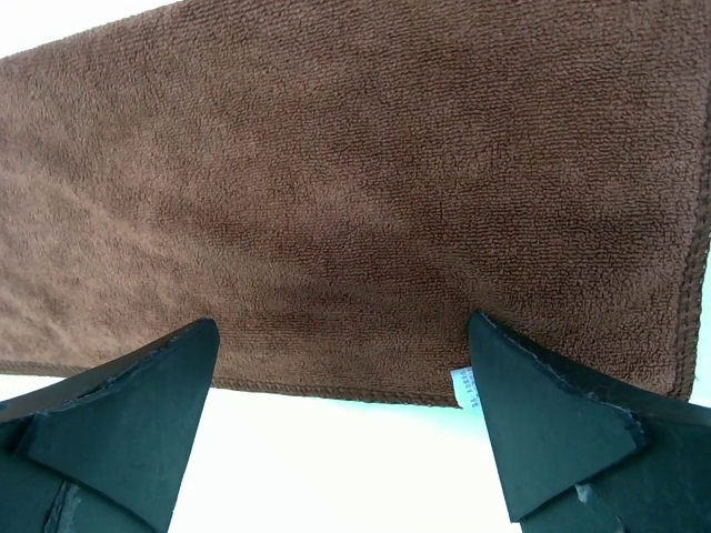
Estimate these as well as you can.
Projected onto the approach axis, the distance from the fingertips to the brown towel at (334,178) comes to four centimetres.
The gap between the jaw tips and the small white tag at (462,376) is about five centimetres.
